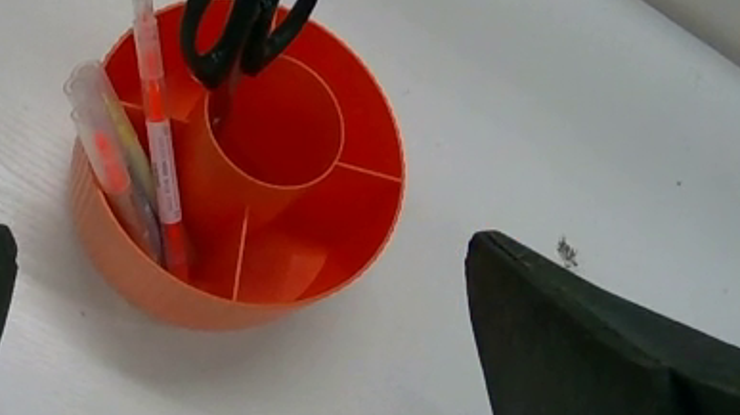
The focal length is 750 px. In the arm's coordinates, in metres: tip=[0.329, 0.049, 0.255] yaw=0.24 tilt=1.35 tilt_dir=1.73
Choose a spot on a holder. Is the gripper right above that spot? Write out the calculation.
Holder: pixel (291, 192)
Spot straight below the gripper: (66, 398)
Gap right in the image ≈ 0.063 m
Gap up in the image ≈ 0.068 m
Image right, in the arm's axes = (cos(yaw), sin(yaw)) = (cos(0.24), sin(0.24)) = (0.971, 0.238)
Image up, in the arm's axes = (-sin(yaw), cos(yaw)) = (-0.238, 0.971)
Move = gap right × image right + gap up × image up = 0.063 × (0.971, 0.238) + 0.068 × (-0.238, 0.971) = (0.045, 0.081) m
Goal = tip + move = (0.329, 0.049) + (0.045, 0.081) = (0.374, 0.130) m
Length of the move = √(0.045² + 0.081²) = 0.093 m
Lined up (within 0.02 m)? 0.093 ≥ 0.02, so no
